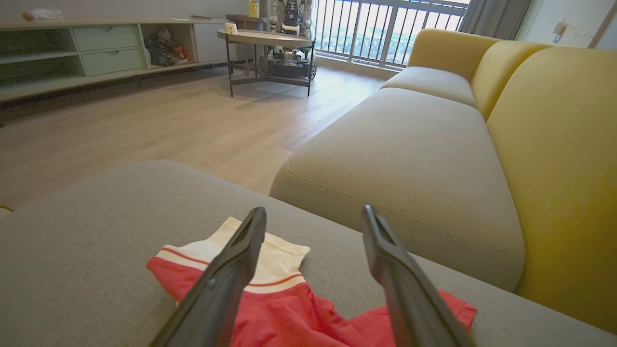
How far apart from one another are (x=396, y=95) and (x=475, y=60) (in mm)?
1538

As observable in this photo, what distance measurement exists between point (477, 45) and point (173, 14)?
2.790 metres

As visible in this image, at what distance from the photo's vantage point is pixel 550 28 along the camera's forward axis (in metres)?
1.565

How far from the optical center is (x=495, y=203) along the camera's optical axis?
504 millimetres

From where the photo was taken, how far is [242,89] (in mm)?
2238

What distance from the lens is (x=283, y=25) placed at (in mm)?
2495

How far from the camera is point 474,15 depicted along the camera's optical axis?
2573 mm

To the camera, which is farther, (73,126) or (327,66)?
(327,66)

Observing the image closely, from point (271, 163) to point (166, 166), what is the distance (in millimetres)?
770

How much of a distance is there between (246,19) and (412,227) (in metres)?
2.930

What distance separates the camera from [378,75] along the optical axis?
3.394 m

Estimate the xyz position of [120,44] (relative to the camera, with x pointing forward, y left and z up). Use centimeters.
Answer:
(163.7, 134.5, 106.5)

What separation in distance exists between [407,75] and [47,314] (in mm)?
1981

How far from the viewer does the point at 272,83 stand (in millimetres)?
2533

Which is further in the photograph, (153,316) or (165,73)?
(165,73)

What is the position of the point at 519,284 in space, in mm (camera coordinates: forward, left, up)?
(478, -437, -190)

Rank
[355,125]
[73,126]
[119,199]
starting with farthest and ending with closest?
[73,126], [355,125], [119,199]

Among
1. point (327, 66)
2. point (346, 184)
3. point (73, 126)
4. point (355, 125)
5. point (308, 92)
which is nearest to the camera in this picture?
point (346, 184)

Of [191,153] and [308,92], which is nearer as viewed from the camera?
[191,153]

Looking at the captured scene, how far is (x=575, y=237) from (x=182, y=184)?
701mm

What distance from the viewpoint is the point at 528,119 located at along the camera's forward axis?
75.2 centimetres

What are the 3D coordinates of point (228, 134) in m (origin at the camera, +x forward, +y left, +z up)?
(1.441, 0.485, 0.354)

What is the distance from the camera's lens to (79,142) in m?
1.207
